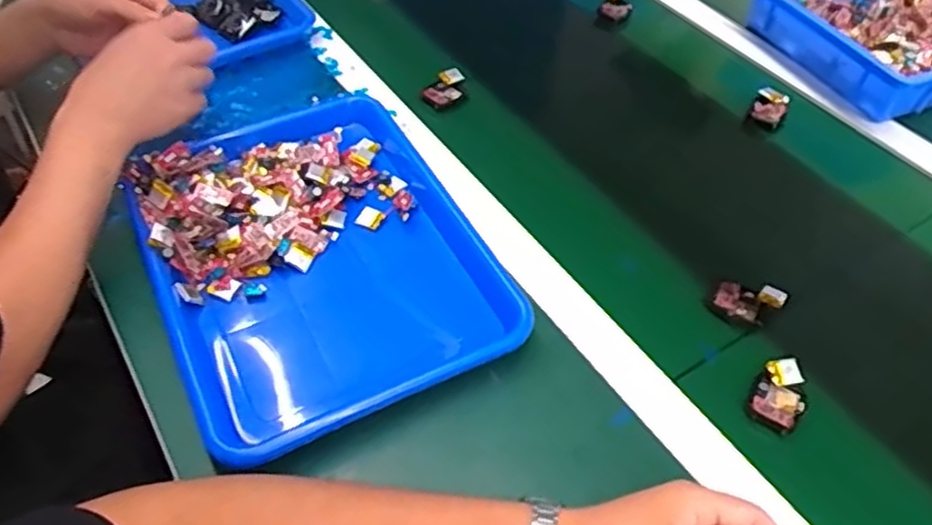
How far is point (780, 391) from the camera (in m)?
0.522
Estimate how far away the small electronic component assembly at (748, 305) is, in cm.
58.8
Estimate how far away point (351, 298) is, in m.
0.559
